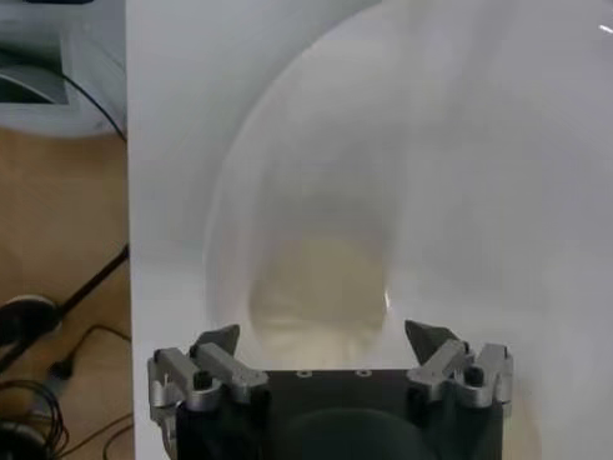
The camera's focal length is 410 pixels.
At what distance from the camera does point column 445, row 84 appear? In cm, please. Tell me briefly.
Answer: It's about 23.0 centimeters away.
the depth at the baozi seen at column 321, row 300? In cm, please. Tell me briefly.
Answer: About 25.5 centimeters.
Say whether the plate seen at column 527, row 188 is located less than 20 centimeters from the camera that shot this.
Answer: nope
How far apart are point column 470, row 299 and the plate seen at column 527, row 188 in real space, point to point? In cm, please. Tell me briefly.
Answer: The distance is about 7.5 centimeters.
What distance separates point column 396, row 168 from the baozi seen at column 321, row 300? In cm, please. Tell me briefly.
Answer: Straight line: 9.2 centimeters.
Could you tell me how far apart point column 373, row 159 and point column 445, row 84 really are? In cm, please. Tell me briefly.
Answer: 5.6 centimeters or so.
Depth estimate for point column 470, row 299, please. In cm, please. Tell me briefly.
Answer: It's about 25.4 centimeters away.
